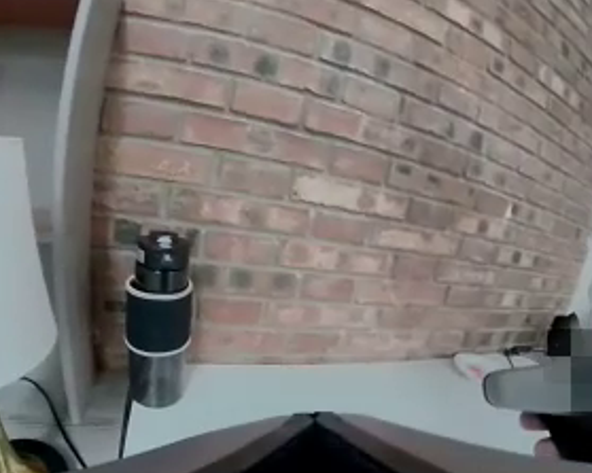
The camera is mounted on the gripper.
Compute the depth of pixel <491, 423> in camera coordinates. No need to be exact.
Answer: 20 in.
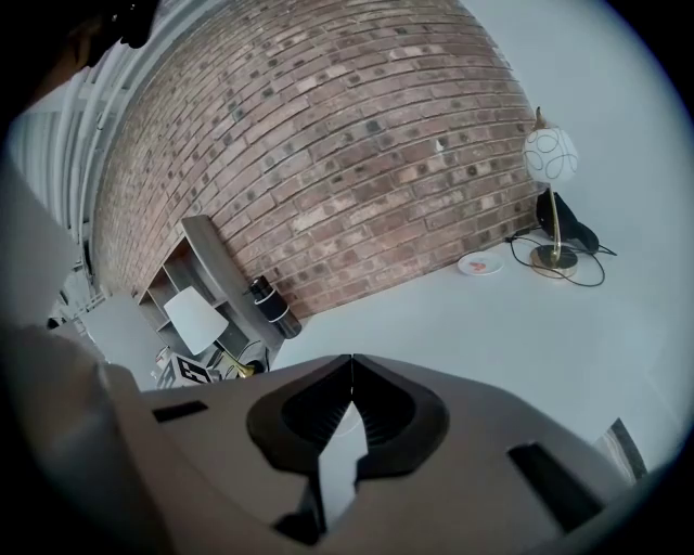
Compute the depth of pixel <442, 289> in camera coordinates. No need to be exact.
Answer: 18 in.
